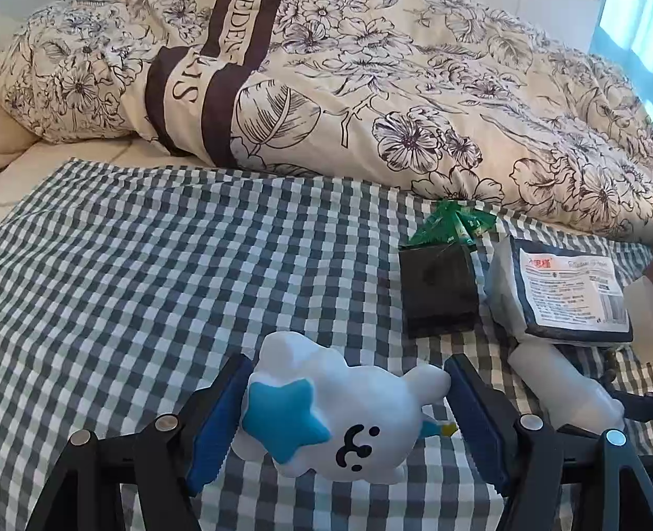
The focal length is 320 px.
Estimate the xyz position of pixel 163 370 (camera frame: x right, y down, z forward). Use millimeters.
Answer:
(-100, 63, 172)

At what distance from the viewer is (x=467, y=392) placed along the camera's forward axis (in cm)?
8.7

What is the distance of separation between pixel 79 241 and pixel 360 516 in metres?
0.309

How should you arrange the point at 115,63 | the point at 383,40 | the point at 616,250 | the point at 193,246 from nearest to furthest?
the point at 193,246
the point at 115,63
the point at 616,250
the point at 383,40

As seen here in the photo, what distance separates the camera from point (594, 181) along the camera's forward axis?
0.291m

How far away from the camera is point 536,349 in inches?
6.76

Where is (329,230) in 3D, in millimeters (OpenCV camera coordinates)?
(2, -30, 278)

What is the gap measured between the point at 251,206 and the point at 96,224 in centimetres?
15.8

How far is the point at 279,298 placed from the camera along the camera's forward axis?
0.223 m

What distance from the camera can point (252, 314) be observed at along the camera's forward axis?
21.1 centimetres

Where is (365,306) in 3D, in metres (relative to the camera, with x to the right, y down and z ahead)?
(0.027, 0.028, 0.221)

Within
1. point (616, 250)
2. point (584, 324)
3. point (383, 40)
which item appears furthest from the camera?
point (383, 40)

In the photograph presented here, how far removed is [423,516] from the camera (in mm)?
121

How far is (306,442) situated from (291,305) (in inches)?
5.43

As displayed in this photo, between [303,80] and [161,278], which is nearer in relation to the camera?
[161,278]

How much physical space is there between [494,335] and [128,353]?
25.5 centimetres

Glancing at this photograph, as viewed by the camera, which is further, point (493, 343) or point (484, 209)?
point (484, 209)

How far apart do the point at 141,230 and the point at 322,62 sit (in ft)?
1.131

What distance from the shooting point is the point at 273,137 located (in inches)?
11.70

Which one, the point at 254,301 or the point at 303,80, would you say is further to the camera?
the point at 303,80

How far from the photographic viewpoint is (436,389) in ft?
0.323

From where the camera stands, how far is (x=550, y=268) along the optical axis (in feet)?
0.638

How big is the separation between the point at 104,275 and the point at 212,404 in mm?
205
